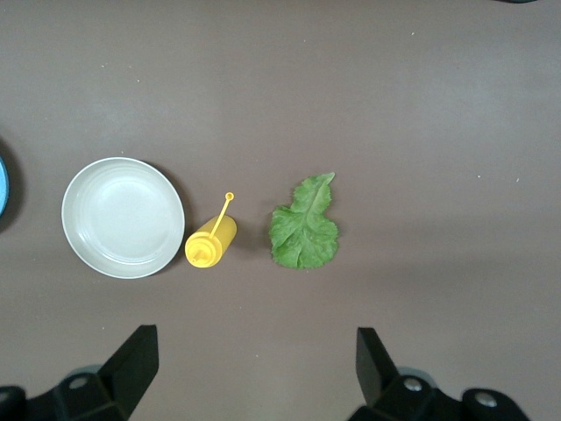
From the viewpoint of this photo, the yellow squeeze bottle is 41 cm away.
Relative to the jaws, the side-to-side position of the lettuce leaf is 5 cm right.
The yellow squeeze bottle is positioned to the gripper's left.
The axial distance from the jaws to the lettuce leaf is 39 cm.
